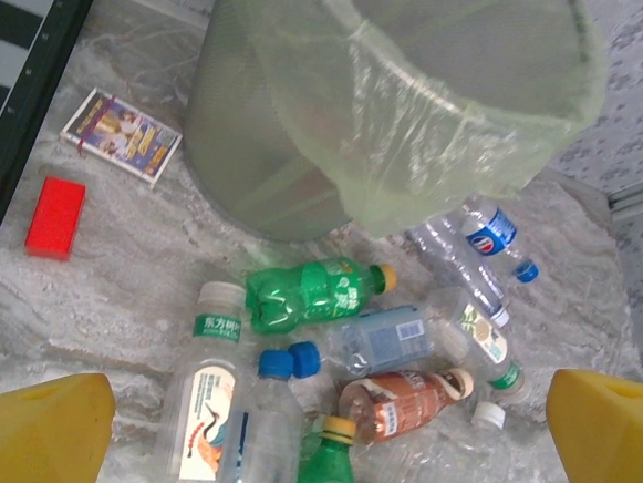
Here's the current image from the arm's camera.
Looking through the camera, the red block located at [55, 216] is about 34.0 centimetres away.
Depth comparison of point [232, 465] and point [356, 296]: the farther is point [356, 296].
Point [165, 346] sits 37.8 centimetres from the camera.
Between point [268, 361] and point [497, 349], the one that comes first in depth is point [268, 361].
The range from the camera to point [166, 287] is 39.4 centimetres.
